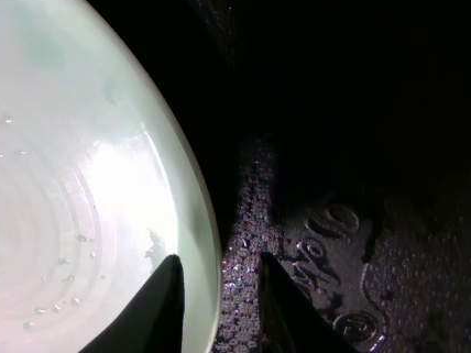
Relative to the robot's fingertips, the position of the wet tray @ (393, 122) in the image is higher.
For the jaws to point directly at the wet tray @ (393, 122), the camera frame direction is up.
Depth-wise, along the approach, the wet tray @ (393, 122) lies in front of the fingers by 1.2 cm.
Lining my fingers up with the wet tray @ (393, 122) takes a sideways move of 4.5 cm right.
